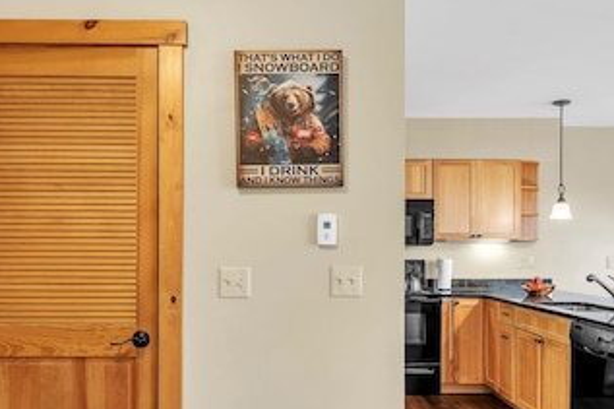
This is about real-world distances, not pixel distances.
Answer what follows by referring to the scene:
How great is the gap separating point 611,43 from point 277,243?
9.14ft

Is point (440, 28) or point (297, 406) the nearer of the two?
point (297, 406)

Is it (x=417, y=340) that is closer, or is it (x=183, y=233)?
(x=183, y=233)

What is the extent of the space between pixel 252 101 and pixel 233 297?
739 millimetres

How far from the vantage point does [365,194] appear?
2350 millimetres

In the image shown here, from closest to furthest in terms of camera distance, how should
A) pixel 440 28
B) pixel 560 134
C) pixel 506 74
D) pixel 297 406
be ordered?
pixel 297 406
pixel 440 28
pixel 506 74
pixel 560 134

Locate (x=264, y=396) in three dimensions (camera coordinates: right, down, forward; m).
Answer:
(-0.16, 0.73, 2.29)

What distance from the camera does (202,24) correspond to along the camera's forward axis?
2387 mm

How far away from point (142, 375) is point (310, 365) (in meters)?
0.63

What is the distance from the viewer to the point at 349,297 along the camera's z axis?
233cm

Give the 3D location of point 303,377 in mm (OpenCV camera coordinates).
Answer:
(-15, 656, 2308)

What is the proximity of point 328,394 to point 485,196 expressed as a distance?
13.6 feet

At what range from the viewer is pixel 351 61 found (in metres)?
2.38

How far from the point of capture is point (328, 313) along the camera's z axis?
7.63 feet

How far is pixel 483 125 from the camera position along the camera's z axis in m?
6.23

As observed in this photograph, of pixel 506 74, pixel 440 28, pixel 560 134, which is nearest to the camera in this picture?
pixel 440 28

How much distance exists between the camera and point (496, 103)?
5600mm

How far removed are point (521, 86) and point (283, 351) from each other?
355 cm

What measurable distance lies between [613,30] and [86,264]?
319 centimetres

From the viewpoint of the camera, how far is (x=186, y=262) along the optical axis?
2.32 meters

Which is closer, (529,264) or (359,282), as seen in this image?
(359,282)

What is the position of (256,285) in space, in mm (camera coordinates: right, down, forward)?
(-191, 311, 2326)

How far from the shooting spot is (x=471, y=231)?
5965 millimetres
